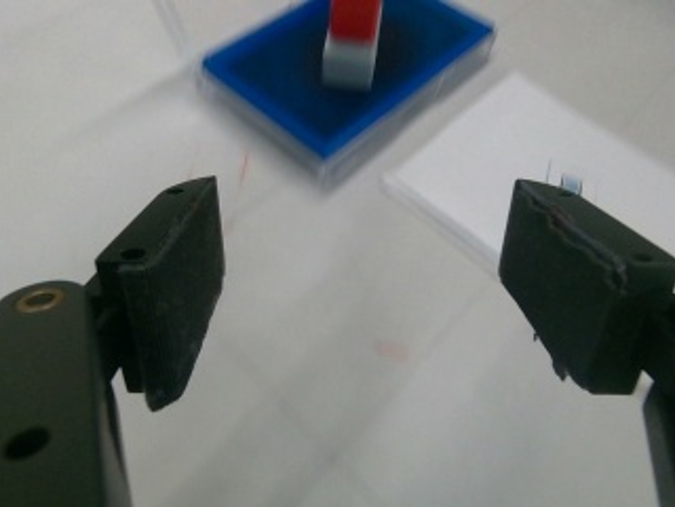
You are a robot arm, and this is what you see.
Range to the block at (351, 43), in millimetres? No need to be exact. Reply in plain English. Approximately 208 mm.
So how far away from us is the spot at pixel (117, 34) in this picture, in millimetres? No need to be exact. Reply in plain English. Close to 241 mm.
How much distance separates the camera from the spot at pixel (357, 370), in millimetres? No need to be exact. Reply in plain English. Close to 159 mm.
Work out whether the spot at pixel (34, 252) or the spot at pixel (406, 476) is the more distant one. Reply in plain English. The spot at pixel (34, 252) is further away.
